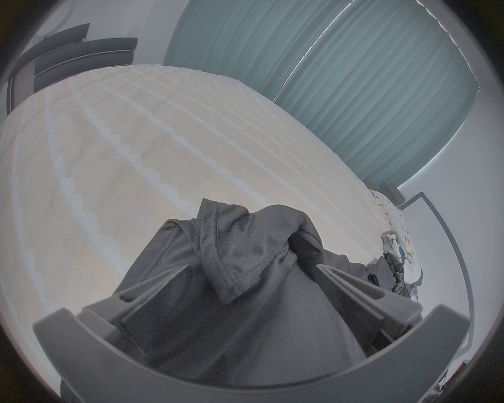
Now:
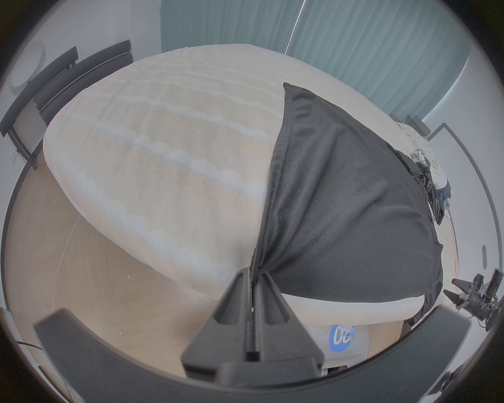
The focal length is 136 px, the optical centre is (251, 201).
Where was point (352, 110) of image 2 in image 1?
[316, 189]
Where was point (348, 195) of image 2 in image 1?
out of view
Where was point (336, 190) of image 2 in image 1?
out of view
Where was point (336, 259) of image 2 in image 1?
out of view
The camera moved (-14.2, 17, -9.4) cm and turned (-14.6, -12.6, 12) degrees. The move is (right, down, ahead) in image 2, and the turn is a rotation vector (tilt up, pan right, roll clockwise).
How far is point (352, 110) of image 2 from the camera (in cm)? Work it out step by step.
In image 1: (316, 189)
Lens distortion: too large to triangulate
Depth by eye ≈ 33.6 cm
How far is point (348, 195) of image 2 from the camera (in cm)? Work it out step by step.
In image 1: out of view, so can't triangulate
Depth by eye ≈ 14.3 cm
